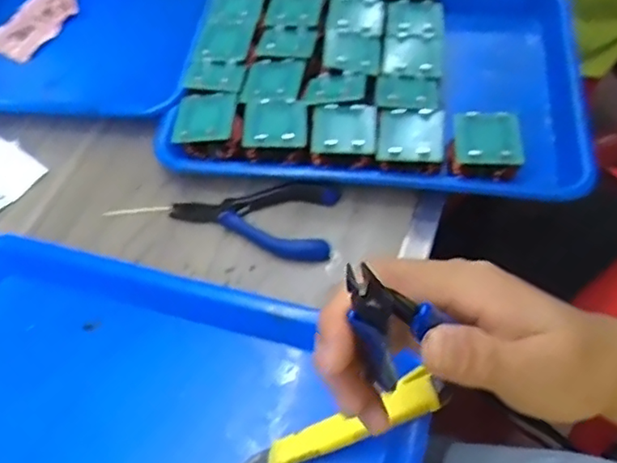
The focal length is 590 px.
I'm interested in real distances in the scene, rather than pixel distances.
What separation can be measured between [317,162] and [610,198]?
0.415 metres

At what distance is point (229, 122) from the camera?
0.454m

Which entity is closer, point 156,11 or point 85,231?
point 85,231

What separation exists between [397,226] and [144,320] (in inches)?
7.74

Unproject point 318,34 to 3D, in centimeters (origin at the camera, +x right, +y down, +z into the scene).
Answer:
(0.9, -17.1, 51.5)

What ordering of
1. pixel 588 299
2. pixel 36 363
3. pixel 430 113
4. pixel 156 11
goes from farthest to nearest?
pixel 588 299 > pixel 156 11 > pixel 430 113 > pixel 36 363

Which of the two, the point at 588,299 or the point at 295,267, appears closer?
the point at 295,267

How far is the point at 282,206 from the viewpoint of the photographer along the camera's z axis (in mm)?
453

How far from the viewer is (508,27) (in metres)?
0.572

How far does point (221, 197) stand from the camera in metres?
0.464

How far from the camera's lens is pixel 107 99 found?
0.544m

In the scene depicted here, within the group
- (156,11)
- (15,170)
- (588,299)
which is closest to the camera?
(15,170)

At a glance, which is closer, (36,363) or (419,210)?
(36,363)

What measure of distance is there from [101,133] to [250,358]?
249 millimetres

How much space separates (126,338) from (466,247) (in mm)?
475

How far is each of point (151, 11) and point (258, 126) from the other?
9.63 inches

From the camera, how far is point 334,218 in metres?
0.449

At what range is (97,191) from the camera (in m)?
0.482

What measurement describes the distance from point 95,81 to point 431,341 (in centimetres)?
48.6

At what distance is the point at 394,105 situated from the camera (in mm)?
447

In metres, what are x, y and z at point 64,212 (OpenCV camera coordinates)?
(-0.198, -0.015, 0.478)

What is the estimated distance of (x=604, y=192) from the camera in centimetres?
68.8

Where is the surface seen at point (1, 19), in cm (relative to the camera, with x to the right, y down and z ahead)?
(-32.9, -22.7, 62.7)
